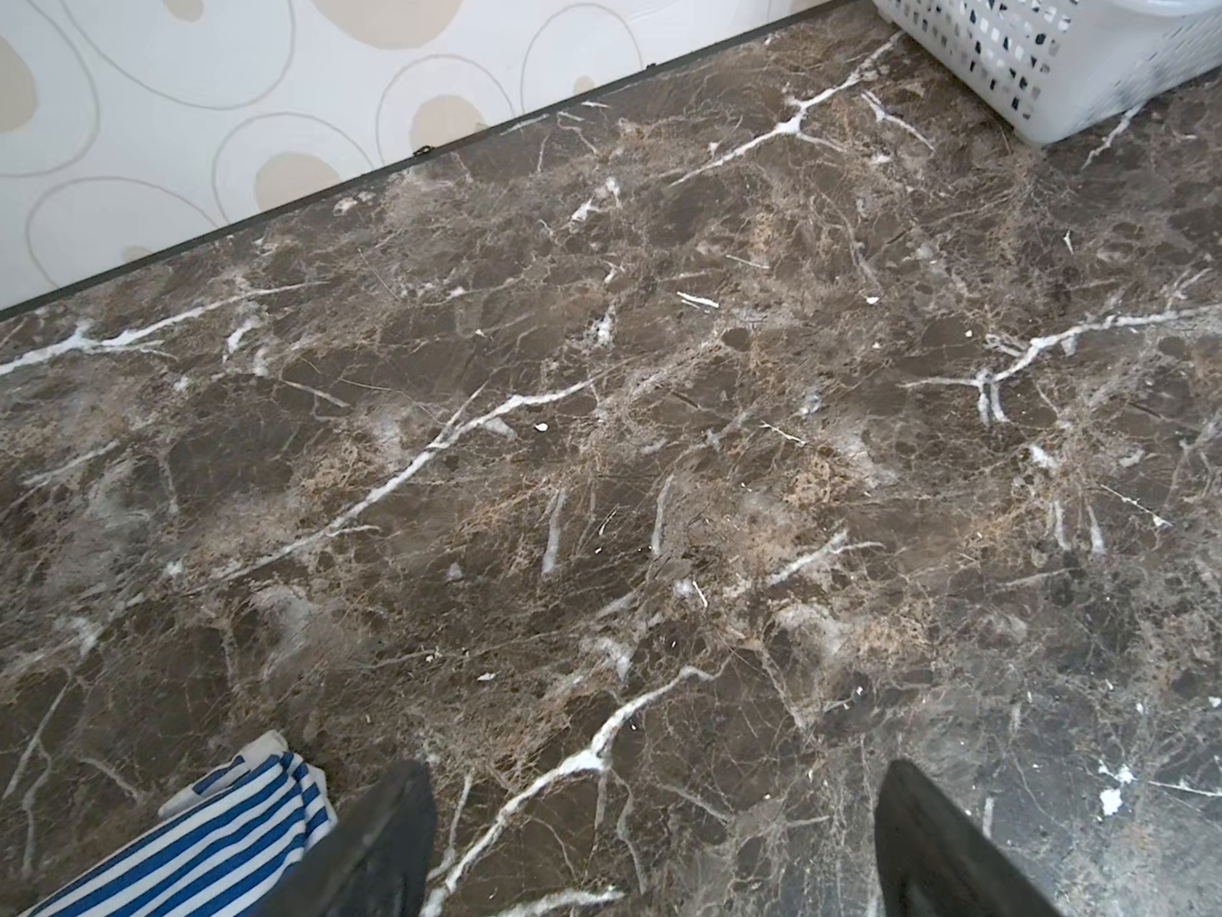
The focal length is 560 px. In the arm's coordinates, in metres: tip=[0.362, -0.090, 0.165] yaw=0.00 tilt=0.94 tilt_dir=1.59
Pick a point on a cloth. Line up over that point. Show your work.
Cloth: at (145, 914)
Where the gripper would land: (664, 780)
Offset right in the picture ~ -0.183 m
Offset up in the picture ~ -0.038 m
Picture right, in the arm's axes = (cos(yaw), sin(yaw)) = (cos(0.00), sin(0.00)) = (1.000, 0.000)
Picture up, in the arm's axes = (-sin(yaw), cos(yaw)) = (0.000, 1.000)
Move = offset right * picture right + offset up * picture up = -0.183 * (1.000, 0.000) + (-0.038) * (0.000, 1.000) = (-0.183, -0.038) m
New position = tip + move = (0.362, -0.090) + (-0.183, -0.038) = (0.179, -0.128) m
Length of the move = sqrt((-0.183)**2 + (-0.038)**2) = 0.187 m
Already lined up (within 0.02 m)? 0.187 >= 0.02, so no
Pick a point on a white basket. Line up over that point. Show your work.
White basket: at (1063, 47)
Where the gripper would land: (664, 780)
Offset right in the picture ~ 0.235 m
Offset up in the picture ~ 0.348 m
Picture right, in the arm's axes = (cos(yaw), sin(yaw)) = (cos(0.00), sin(0.00)) = (1.000, 0.000)
Picture up, in the arm's axes = (-sin(yaw), cos(yaw)) = (0.000, 1.000)
Move = offset right * picture right + offset up * picture up = 0.235 * (1.000, 0.000) + 0.348 * (0.000, 1.000) = (0.235, 0.348) m
New position = tip + move = (0.362, -0.090) + (0.235, 0.348) = (0.597, 0.258) m
Length of the move = sqrt(0.235**2 + 0.348**2) = 0.420 m
Already lined up (within 0.02 m)? 0.420 >= 0.02, so no
